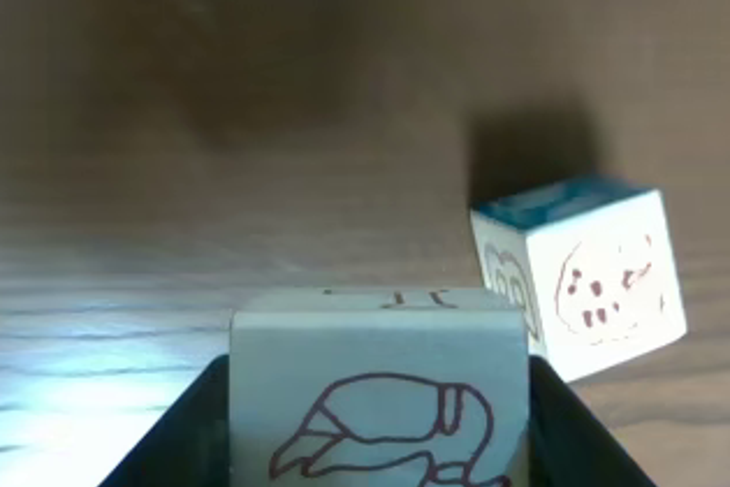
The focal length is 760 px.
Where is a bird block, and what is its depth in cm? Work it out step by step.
Location: (376, 372)
Endpoints: (230, 419), (527, 419)
Size in pixels = 527 - 230 = 297 px
Real size: about 3.0 cm
Distance = focal length * real size / size in pixels = 760 * 3.0 / 297 = 7.7 cm
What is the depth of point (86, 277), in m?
0.150
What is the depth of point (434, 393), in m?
0.076
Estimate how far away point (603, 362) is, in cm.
14.9
